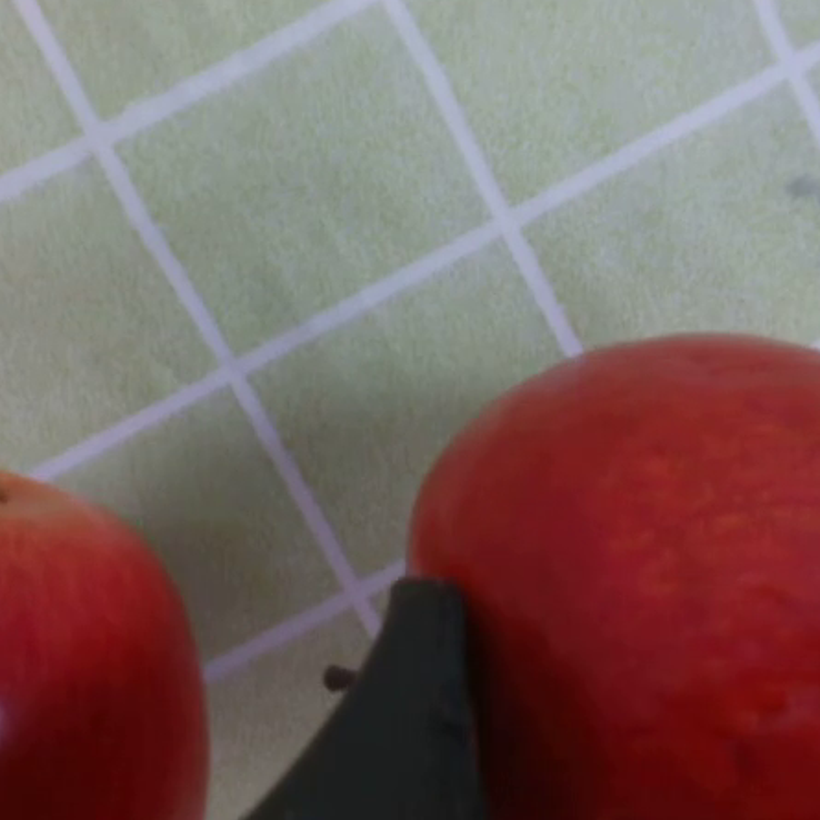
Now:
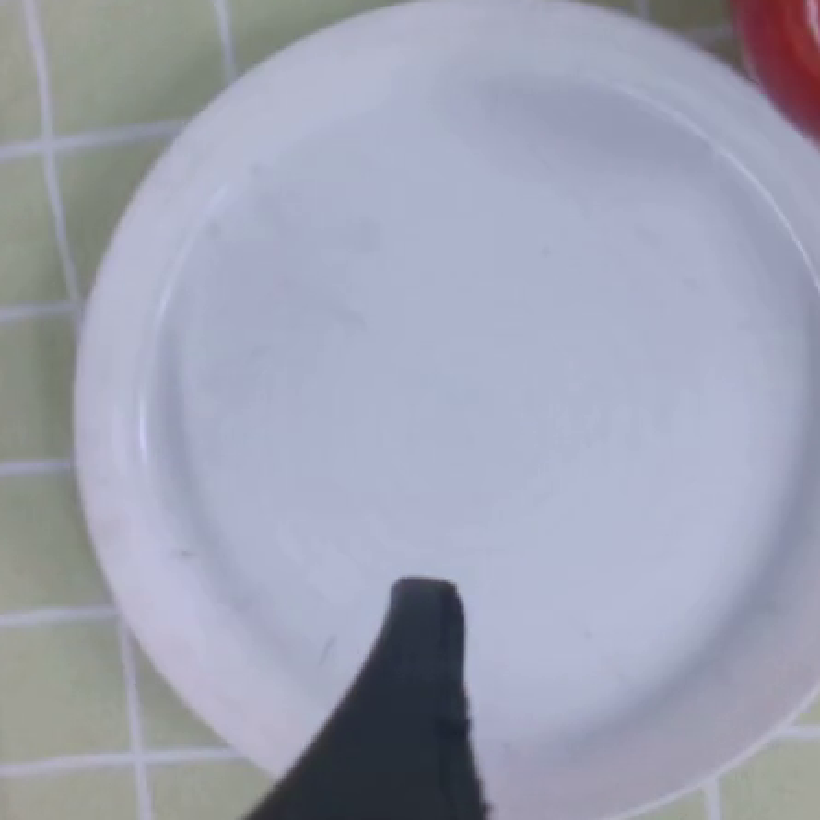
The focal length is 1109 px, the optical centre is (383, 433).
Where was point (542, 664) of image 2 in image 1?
out of view
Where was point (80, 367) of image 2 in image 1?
out of view
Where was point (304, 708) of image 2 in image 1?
out of view
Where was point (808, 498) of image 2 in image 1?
out of view
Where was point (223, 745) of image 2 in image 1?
out of view
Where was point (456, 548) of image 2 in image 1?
out of view
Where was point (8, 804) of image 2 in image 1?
out of view
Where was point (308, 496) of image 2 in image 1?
out of view
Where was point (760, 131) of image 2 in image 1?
out of view
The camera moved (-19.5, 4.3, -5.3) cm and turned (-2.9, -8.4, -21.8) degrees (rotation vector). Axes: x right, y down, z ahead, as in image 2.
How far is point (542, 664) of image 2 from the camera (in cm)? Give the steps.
In image 1: out of view, so can't triangulate
Estimated depth ~ 27.4 cm
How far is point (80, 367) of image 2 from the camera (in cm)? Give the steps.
In image 1: out of view, so can't triangulate
Estimated depth ~ 27.1 cm
